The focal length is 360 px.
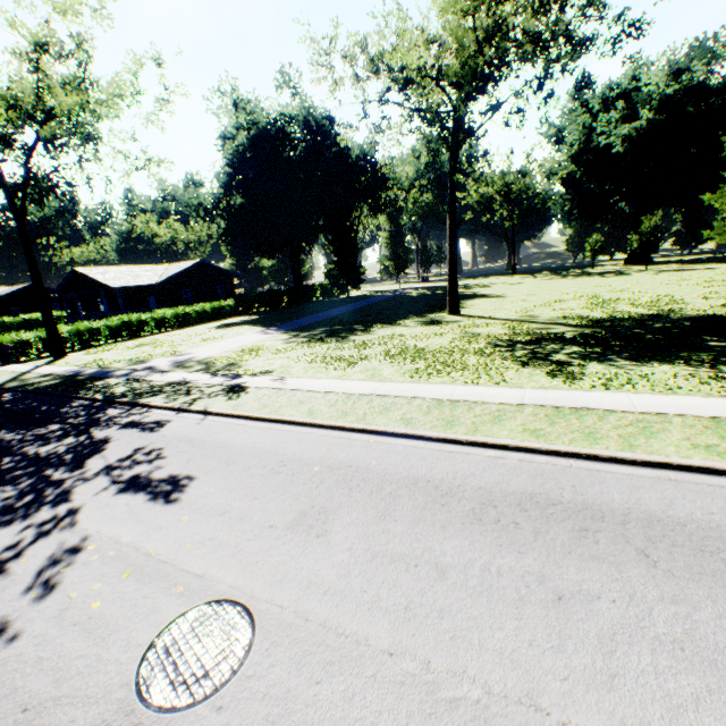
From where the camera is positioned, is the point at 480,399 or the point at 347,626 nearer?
the point at 347,626

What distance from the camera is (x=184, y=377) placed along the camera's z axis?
15.0 m

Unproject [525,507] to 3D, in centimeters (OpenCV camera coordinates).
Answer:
(239, 213, 534)

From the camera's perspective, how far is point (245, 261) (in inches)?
3056

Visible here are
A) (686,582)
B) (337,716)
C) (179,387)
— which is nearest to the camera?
(337,716)

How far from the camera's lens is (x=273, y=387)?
12.3 meters

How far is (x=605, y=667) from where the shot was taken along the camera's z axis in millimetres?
3209

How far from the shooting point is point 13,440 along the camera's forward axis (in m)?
10.2

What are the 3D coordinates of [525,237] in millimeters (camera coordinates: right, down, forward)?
(35623, -27431, 79438)

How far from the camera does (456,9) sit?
14820 millimetres

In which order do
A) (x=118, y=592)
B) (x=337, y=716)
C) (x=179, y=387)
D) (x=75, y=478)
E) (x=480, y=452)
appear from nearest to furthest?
(x=337, y=716), (x=118, y=592), (x=480, y=452), (x=75, y=478), (x=179, y=387)

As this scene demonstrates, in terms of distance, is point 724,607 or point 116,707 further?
point 724,607

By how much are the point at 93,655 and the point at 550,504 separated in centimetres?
589

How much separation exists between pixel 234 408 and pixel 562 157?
2604 inches

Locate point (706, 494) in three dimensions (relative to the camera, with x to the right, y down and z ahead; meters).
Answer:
(4.95, 1.89, 5.23)

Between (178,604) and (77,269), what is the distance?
42.8m

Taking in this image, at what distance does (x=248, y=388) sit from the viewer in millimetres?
12414

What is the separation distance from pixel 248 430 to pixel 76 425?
19.4ft

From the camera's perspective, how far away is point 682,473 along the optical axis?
5.75 meters

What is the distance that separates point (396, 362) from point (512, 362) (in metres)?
4.18

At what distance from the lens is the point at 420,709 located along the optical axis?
10.0ft

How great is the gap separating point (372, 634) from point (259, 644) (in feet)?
3.85
